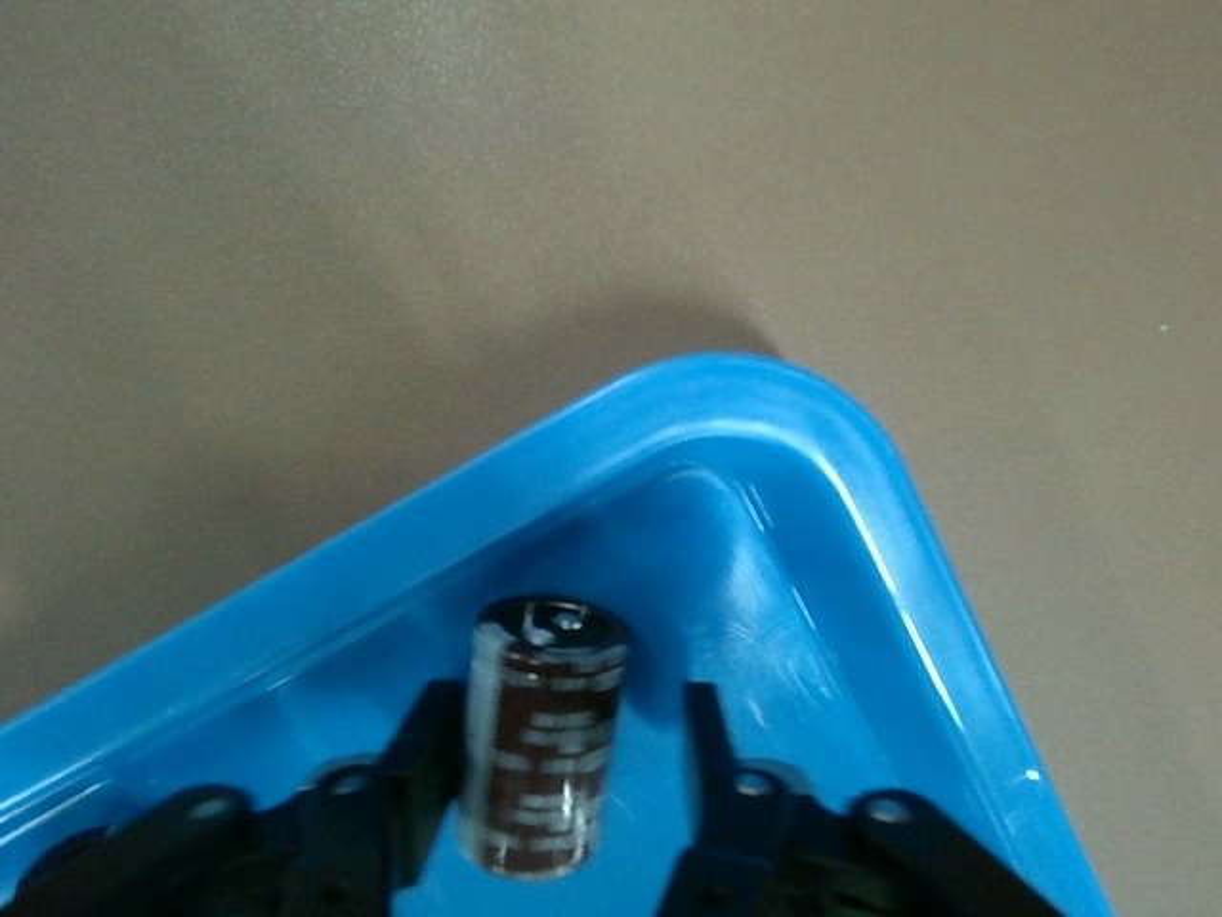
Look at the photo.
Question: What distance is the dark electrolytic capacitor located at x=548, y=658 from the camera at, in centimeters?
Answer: 12.8 cm

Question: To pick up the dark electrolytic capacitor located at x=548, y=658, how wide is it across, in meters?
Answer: 0.027 m

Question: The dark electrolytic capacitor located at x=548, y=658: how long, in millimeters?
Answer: 51 mm

